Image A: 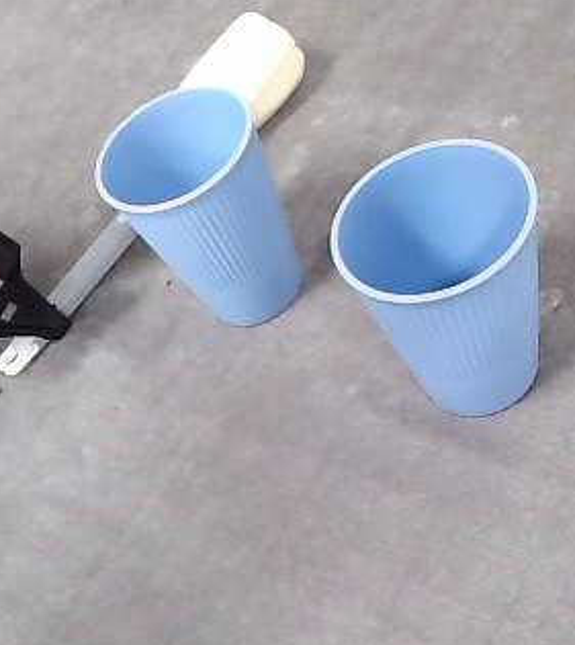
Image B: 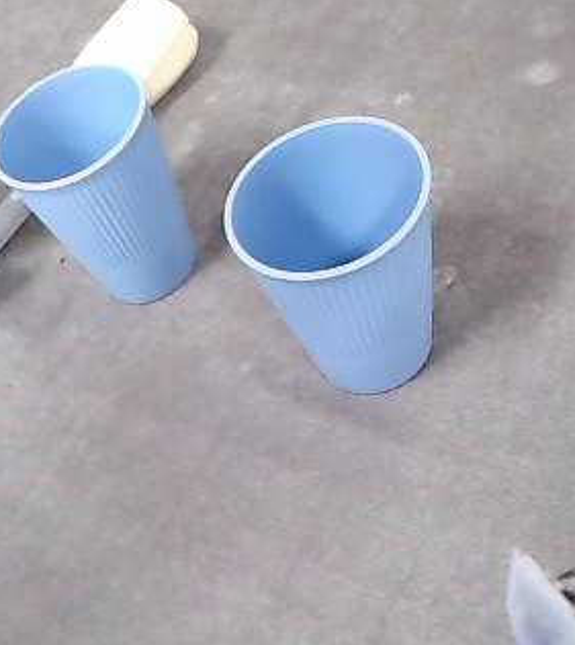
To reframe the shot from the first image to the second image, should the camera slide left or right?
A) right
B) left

A

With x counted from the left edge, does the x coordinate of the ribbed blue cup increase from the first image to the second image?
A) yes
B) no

B

